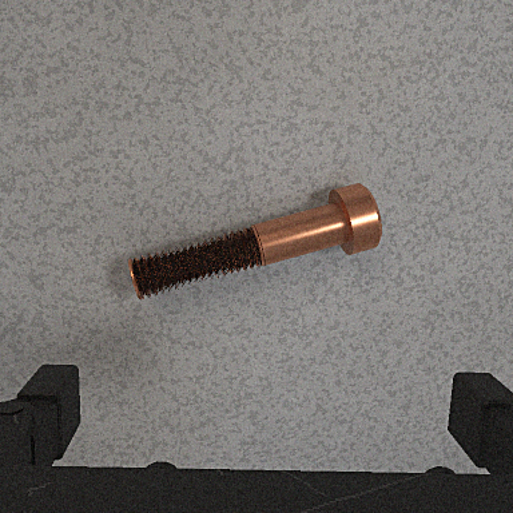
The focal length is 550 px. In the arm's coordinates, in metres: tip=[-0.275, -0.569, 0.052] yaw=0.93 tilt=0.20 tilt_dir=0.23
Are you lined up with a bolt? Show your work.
Bolt: pixel (267, 242)
Spot straight below the gripper: (197, 226)
Error right in the picture ≈ 0.028 m
Error up in the picture ≈ -0.001 m
Picture right, in the arm's axes = (cos(yaw), sin(yaw)) = (cos(0.93), sin(0.93)) = (0.598, 0.802)
Picture up, in the arm's axes = (-sin(yaw), cos(yaw)) = (-0.802, 0.598)
Move = error right · picture right + error up · picture up = 0.028 · (0.598, 0.802) + (-0.001) · (-0.802, 0.598) = (0.018, 0.022) m
Target = tip + move = (-0.275, -0.569) + (0.018, 0.022) = (-0.257, -0.547) m
Length of the move = √(0.018² + 0.022²) = 0.028 m
Lined up (within 0.02 m)? 0.028 ≥ 0.02, so no
